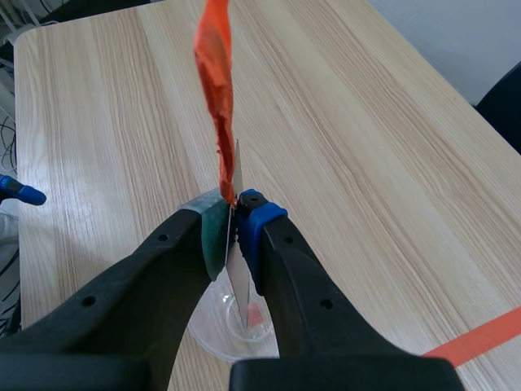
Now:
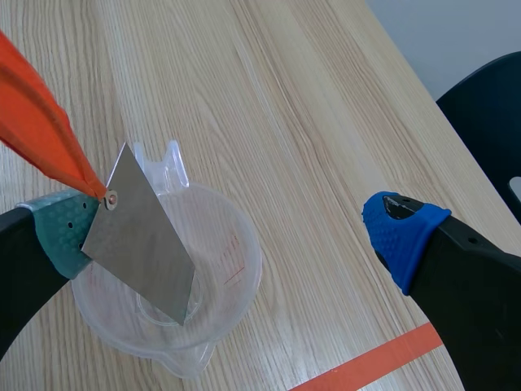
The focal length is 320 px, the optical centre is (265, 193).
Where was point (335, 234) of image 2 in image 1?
[382, 252]
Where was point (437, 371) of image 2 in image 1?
[496, 370]
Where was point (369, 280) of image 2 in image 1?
[418, 291]
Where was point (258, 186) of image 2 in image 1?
[309, 219]
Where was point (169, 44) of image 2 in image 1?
hidden
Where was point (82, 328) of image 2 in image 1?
[192, 346]
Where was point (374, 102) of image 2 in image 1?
[408, 122]
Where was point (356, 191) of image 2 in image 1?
[397, 210]
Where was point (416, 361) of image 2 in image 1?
[472, 361]
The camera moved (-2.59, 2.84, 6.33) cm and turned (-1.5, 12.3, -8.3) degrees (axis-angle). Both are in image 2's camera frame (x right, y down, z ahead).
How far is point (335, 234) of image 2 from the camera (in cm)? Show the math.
Same point in image 1: (382, 252)
Lens distortion: small
With the camera's turn undone = (382, 252) rotated by (1.5, -12.3, 8.3) degrees = (300, 251)
Disparity in x = 300 - 335 = -35 px
Pixels from centre = 300 - 265 = 35 px
Depth = (focal length × move right - pixels from centre × move ahead) / disparity = (320 × (-2.59) - 35 × 6.33) / (-35) = (-828.8 - 221.55) / (-35) = -1050.35 / (-35) = 30.0 cm
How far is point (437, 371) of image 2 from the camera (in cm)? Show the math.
Same point in image 1: (496, 370)
Lens distortion: small
With the camera's turn undone = (496, 370) rotated by (1.5, -12.3, 8.3) degrees = (379, 364)
Disparity in x = 379 - 437 = -58 px
Pixels from centre = 379 - 265 = 114 px
Depth = (focal length × move right - pixels from centre × move ahead) / disparity = (320 × (-2.59) - 114 × 6.33) / (-58) = (-828.8 - 721.62) / (-58) = -1550.42 / (-58) = 26.7 cm
